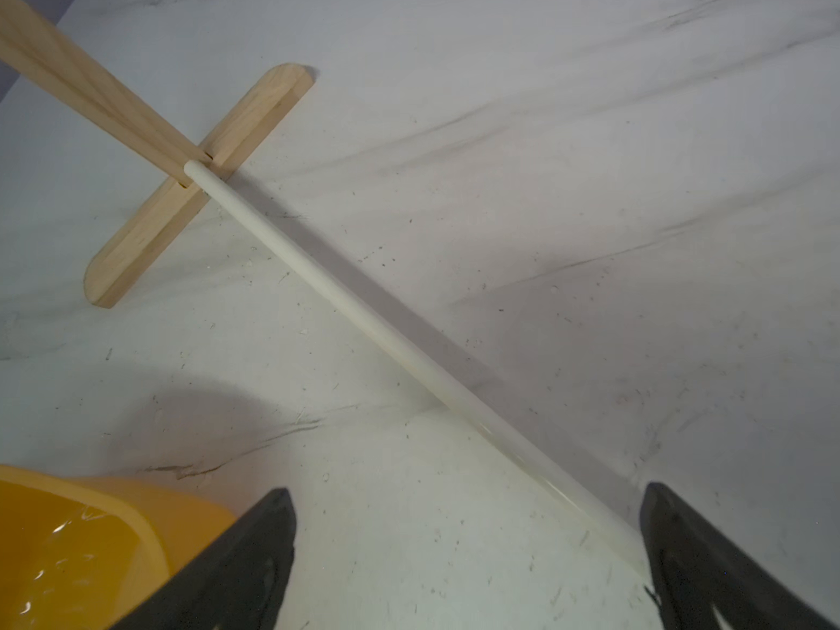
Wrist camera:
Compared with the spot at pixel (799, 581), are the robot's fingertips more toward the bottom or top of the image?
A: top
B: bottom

A

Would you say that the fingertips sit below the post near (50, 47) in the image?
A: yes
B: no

A

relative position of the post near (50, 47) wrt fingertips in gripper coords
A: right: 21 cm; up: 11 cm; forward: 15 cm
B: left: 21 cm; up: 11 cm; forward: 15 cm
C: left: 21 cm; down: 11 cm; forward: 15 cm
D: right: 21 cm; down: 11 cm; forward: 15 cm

B

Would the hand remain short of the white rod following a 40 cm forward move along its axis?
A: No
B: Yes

A

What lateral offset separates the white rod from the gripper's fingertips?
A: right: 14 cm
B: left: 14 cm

B

